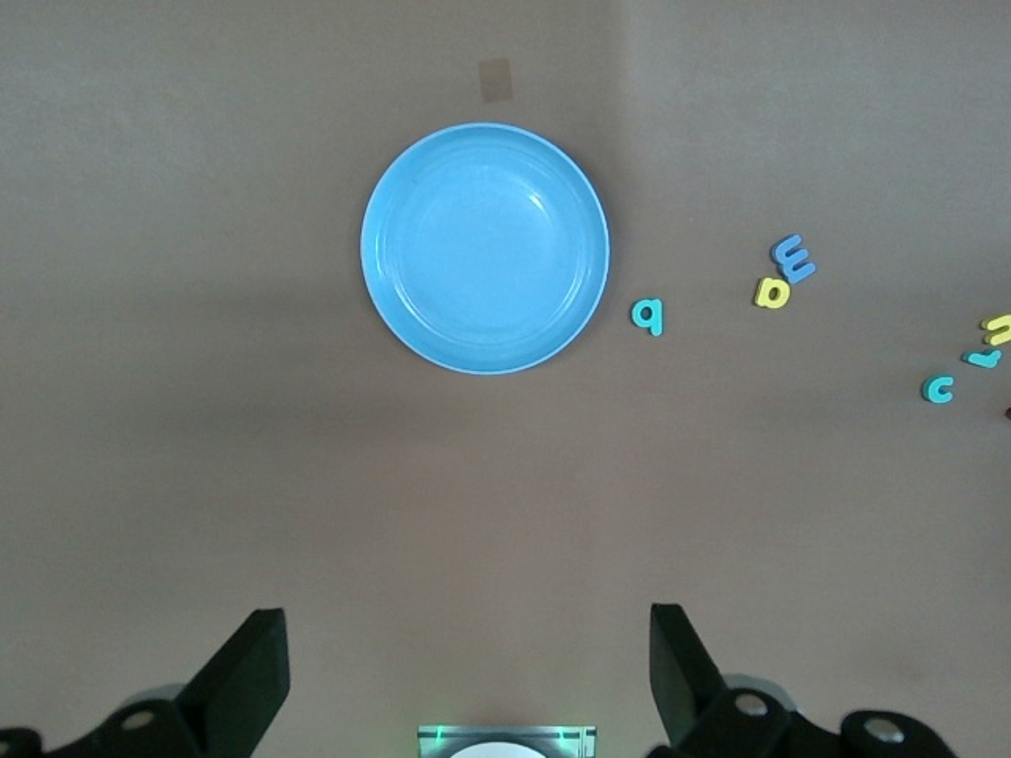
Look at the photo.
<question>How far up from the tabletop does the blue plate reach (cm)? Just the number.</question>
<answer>1.9</answer>
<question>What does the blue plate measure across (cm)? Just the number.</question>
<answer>19.6</answer>
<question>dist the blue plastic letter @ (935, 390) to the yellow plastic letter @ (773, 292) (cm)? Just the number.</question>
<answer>17.5</answer>
